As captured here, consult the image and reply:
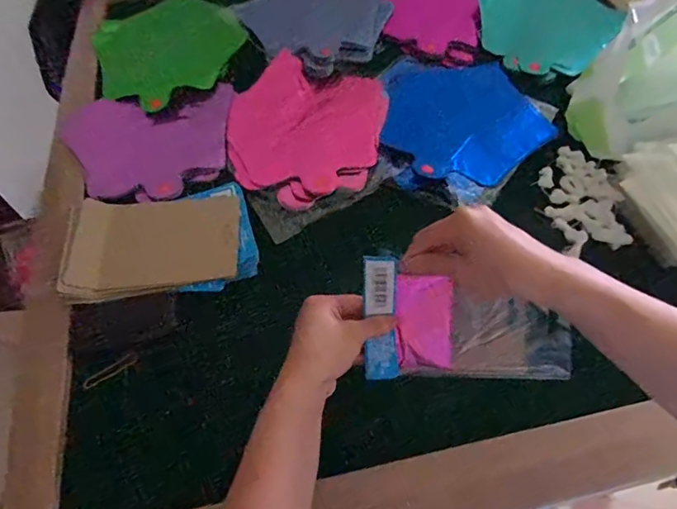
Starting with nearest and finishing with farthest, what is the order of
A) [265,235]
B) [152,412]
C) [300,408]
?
[300,408]
[152,412]
[265,235]

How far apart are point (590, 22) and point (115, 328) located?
86.1 cm

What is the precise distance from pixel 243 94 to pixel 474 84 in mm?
340

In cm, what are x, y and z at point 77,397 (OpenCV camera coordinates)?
(-25.5, 14.0, 44.9)

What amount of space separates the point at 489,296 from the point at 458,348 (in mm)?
56

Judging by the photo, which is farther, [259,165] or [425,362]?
[259,165]

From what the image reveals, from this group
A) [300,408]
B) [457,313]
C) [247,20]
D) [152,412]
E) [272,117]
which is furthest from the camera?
[247,20]

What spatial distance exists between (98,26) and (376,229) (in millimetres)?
605

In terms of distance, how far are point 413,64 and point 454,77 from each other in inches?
2.66

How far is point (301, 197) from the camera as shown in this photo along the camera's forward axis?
1.846 ft

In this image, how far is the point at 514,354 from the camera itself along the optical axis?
1.374 ft

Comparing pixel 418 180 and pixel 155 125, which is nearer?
pixel 418 180

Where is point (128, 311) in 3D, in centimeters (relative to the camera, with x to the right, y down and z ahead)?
(-21.9, 5.9, 47.8)

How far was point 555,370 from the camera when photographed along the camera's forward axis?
0.418 metres

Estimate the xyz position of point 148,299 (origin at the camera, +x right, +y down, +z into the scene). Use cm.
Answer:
(-20.1, 4.7, 48.4)

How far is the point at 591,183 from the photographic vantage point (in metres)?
0.576

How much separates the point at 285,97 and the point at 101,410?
1.494ft

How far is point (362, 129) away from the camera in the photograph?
624mm

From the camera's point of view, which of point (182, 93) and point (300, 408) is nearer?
point (300, 408)

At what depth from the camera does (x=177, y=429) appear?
46.5cm

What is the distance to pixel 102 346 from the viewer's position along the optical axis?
0.472 metres

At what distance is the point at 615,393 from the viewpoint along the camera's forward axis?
413 millimetres

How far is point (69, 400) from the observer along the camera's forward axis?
44.7 centimetres
